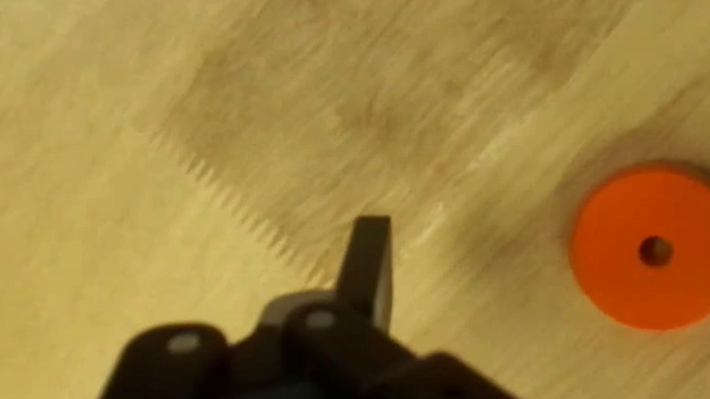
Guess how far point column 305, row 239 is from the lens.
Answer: Approximately 19.7 cm.
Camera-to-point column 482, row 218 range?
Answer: About 18.1 cm from the camera.
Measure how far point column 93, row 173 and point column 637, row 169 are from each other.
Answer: Looks like 14.0 cm.
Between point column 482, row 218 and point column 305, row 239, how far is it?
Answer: Somewhere around 4.6 cm.
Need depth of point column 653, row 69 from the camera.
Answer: I'd estimate 16.1 cm.
